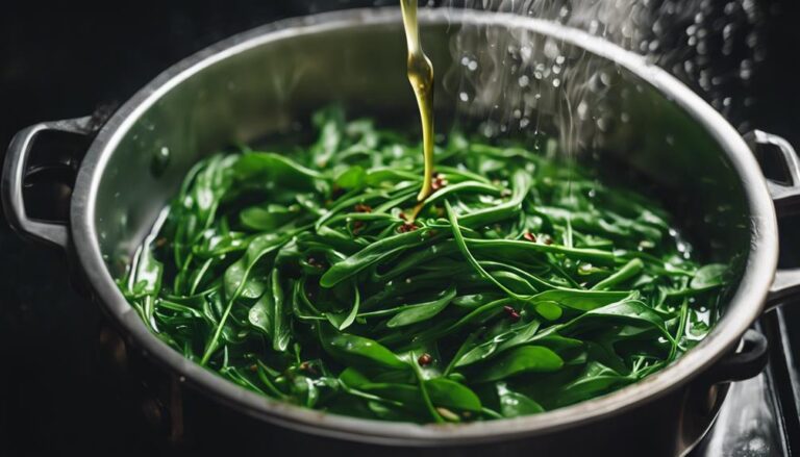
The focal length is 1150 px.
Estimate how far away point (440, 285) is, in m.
0.490
